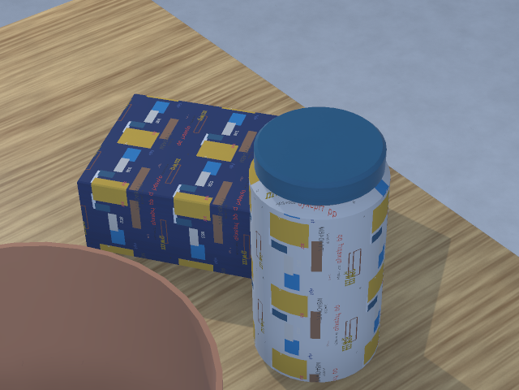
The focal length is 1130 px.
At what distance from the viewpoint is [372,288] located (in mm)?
620

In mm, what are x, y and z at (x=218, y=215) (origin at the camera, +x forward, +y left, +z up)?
(695, 25, -13)

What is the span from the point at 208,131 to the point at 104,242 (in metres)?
0.100

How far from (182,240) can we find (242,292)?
0.050m

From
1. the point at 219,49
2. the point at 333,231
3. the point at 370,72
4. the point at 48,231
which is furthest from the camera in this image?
the point at 370,72

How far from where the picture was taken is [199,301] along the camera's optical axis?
708mm

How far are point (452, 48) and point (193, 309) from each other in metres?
1.808

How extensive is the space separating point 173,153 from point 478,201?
1.244 m

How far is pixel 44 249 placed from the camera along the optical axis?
0.580 m

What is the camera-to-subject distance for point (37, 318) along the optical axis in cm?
61.0

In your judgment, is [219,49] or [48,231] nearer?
[48,231]

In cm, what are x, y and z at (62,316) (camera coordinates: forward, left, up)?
(60.9, 10.6, -6.5)

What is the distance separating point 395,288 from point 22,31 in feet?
1.399

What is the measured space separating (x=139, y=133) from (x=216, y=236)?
9.4cm

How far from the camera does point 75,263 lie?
58.3 cm

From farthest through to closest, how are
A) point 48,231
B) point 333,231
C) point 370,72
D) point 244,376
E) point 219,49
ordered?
1. point 370,72
2. point 219,49
3. point 48,231
4. point 244,376
5. point 333,231

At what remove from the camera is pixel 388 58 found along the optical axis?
2240 millimetres

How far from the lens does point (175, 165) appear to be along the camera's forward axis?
28.41 inches

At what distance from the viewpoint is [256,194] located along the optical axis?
23.03 inches

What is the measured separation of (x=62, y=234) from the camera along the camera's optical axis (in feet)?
2.490

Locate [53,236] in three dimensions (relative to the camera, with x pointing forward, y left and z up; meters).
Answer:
(0.757, 0.138, -0.028)

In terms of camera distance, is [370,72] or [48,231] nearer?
[48,231]

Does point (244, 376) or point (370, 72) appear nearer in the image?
point (244, 376)
